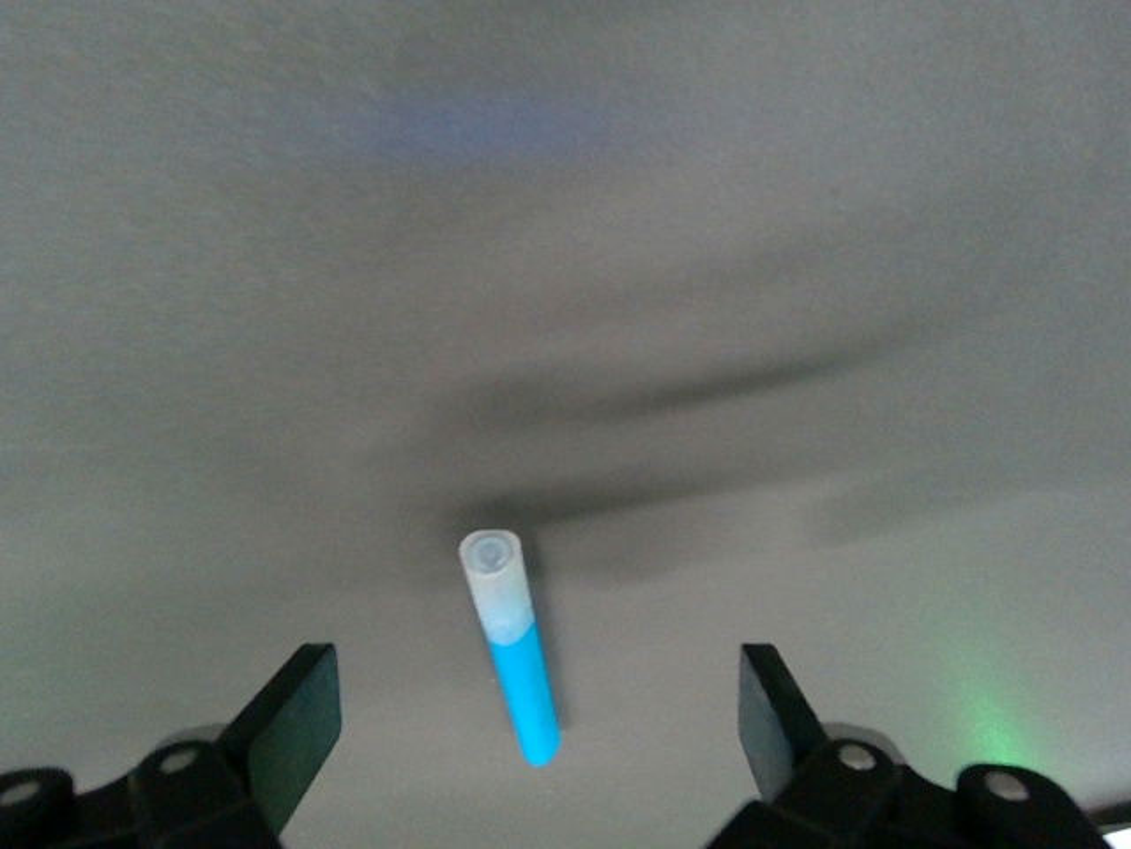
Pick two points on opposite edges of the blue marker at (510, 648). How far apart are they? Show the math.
Real span ≈ 1.4 cm
Edges: (492, 654), (537, 640)
Span in pixels = √((537 - 492)² + (654 - 640)²) = 47 px
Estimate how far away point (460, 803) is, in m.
0.331
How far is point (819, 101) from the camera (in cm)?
10.7
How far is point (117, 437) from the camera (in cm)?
15.1
